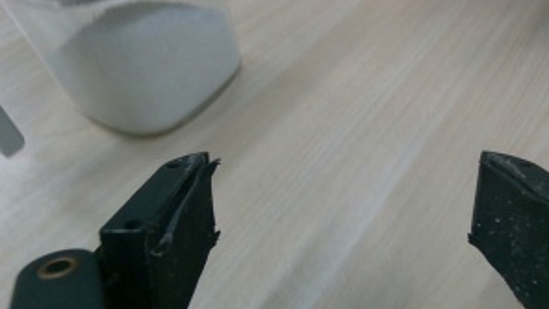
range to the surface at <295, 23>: 230 mm
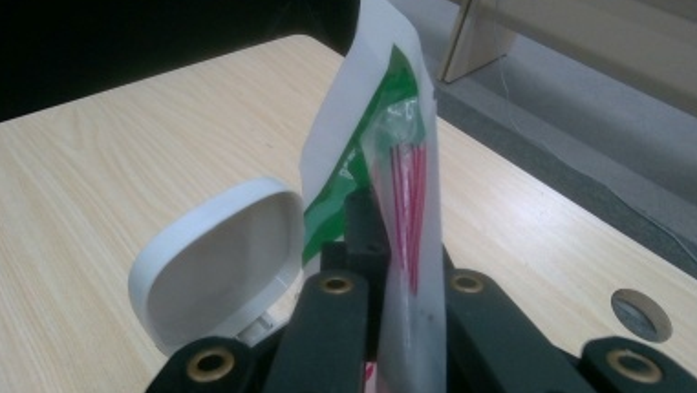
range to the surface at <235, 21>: 1045 mm
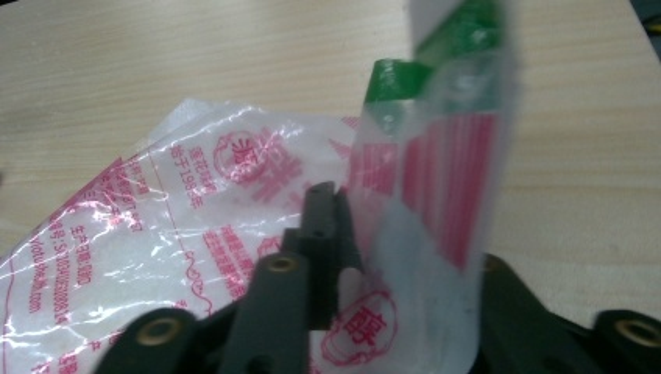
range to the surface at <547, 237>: 106 mm
